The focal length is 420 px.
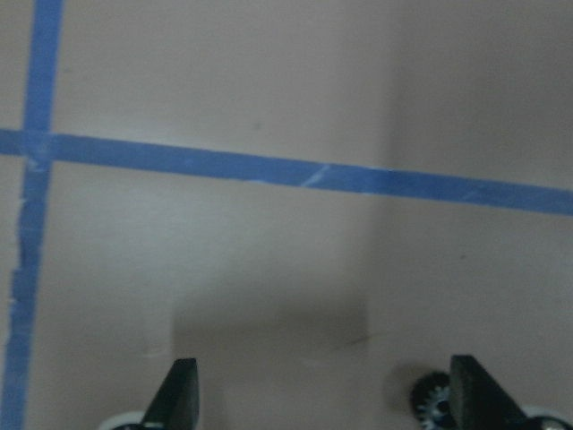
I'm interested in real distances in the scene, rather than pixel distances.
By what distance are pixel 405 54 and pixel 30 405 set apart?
0.197 metres

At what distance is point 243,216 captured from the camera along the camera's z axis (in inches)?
6.24

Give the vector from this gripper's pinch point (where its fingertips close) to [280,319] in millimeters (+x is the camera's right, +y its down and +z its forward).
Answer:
(-16, -17, 3)

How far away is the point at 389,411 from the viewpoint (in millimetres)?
169

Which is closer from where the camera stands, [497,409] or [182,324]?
[497,409]

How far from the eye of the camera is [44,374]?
16.0 centimetres

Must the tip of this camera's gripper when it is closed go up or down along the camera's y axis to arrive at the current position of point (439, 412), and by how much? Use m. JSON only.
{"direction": "down", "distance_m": 0.020}

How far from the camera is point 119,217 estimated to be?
0.156 meters

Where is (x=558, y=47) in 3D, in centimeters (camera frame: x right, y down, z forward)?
(10.4, -6.5, 15.9)

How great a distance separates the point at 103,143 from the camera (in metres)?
0.153

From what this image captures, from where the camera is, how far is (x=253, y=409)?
0.543 feet

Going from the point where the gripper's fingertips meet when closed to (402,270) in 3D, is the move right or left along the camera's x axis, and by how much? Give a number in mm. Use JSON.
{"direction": "right", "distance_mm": 32}

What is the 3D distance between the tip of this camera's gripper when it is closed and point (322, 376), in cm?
0.9

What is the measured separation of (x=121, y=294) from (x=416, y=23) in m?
0.151

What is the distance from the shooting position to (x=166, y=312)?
160 millimetres

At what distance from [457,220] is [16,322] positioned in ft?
0.572

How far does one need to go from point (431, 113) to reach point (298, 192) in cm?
5.9

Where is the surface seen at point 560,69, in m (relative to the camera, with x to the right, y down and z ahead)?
(0.105, -0.057, 0.160)

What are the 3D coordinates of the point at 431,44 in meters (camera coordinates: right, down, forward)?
(0.054, -0.065, 0.156)

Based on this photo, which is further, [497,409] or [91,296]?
[91,296]

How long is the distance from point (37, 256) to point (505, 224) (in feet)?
0.593

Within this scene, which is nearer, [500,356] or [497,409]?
[497,409]

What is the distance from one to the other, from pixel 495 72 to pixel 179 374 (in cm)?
15.7

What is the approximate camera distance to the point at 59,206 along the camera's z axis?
0.155 metres

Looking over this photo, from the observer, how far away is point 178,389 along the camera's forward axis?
0.124 metres
